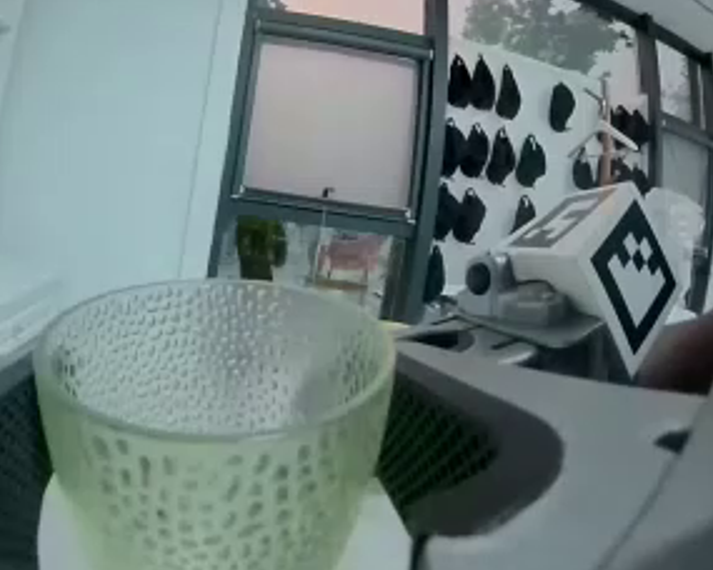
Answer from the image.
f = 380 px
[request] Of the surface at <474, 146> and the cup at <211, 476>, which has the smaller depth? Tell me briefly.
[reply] Closer: the cup at <211, 476>
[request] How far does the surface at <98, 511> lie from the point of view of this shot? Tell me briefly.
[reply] 2.3 inches, roughly.
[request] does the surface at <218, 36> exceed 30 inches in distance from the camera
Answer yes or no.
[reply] Yes.
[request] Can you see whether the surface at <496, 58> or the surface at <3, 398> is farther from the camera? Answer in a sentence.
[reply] My answer is the surface at <496, 58>.
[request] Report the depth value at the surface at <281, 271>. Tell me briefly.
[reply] About 67.1 inches from the camera.
